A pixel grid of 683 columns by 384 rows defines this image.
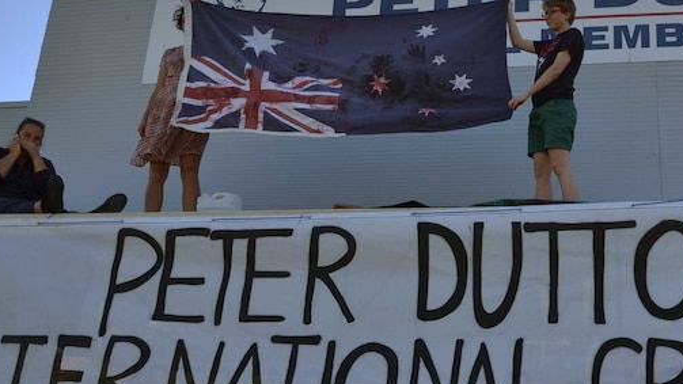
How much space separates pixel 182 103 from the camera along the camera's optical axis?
6.60 meters

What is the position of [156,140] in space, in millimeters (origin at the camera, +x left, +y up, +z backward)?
(1247, 354, -6792)

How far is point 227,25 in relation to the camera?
6829mm

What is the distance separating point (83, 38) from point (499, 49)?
3.93m

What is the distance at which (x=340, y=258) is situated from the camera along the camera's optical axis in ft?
16.2

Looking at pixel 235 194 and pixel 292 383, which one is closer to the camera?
pixel 292 383

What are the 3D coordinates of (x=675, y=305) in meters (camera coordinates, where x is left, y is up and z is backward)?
(-1.53, -0.53, -4.38)

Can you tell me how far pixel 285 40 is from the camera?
6755mm

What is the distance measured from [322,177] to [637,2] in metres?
2.78

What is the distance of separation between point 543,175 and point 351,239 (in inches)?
63.3

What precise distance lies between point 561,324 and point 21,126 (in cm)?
393

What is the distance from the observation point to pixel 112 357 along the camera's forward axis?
16.5 feet

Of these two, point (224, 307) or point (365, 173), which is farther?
point (365, 173)

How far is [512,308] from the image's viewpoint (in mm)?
4576

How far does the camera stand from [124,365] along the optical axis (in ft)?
16.4

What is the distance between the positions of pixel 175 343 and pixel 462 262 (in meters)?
1.48

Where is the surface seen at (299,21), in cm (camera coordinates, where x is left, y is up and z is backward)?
(29, 119, -681)

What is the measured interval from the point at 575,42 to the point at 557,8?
33cm

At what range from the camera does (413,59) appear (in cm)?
652

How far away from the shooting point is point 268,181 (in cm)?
769

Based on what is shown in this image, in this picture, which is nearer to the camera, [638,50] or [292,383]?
[292,383]
